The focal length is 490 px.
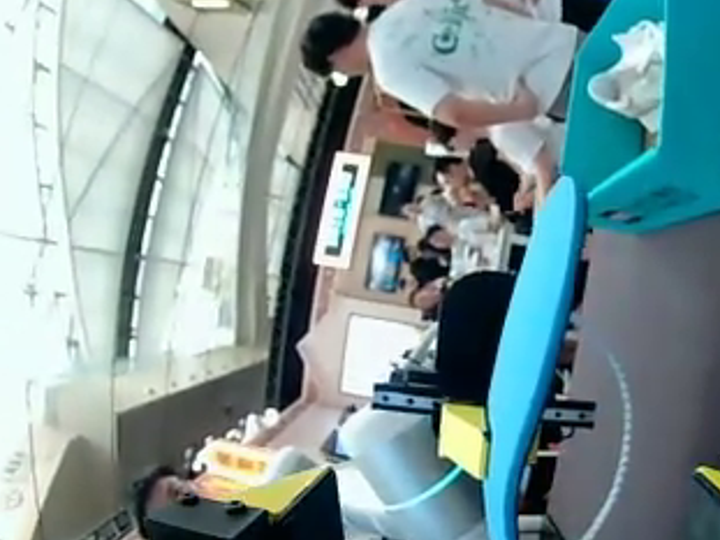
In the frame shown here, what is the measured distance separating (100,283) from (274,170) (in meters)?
3.20

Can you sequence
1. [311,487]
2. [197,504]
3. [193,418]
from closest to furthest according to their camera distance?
[197,504]
[311,487]
[193,418]

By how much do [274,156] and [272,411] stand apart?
3.76 meters

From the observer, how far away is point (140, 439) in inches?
215.17

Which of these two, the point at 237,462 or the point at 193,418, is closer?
the point at 237,462

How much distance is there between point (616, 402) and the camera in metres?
0.65

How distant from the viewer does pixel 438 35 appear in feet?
4.43

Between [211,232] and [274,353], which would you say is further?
[274,353]

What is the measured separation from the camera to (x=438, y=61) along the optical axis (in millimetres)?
1356

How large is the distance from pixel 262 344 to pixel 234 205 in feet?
7.38

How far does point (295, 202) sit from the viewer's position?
794.2 cm

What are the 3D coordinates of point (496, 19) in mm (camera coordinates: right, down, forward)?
(373, -790, 1345)

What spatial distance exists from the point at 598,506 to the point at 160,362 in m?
6.52

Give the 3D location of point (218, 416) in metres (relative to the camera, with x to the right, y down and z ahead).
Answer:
(-2.212, 2.068, 6.883)

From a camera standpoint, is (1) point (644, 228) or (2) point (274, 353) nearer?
(1) point (644, 228)

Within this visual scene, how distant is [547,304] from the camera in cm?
16.0

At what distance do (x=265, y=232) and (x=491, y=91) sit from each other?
20.557 feet

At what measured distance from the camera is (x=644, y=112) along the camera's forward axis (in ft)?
1.92

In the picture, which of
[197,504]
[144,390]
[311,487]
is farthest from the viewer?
[144,390]

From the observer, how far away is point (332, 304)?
7.59 m

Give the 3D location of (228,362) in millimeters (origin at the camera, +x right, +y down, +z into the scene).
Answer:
(-2104, 1361, 7314)

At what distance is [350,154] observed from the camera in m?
7.76

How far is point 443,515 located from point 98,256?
5.97 meters
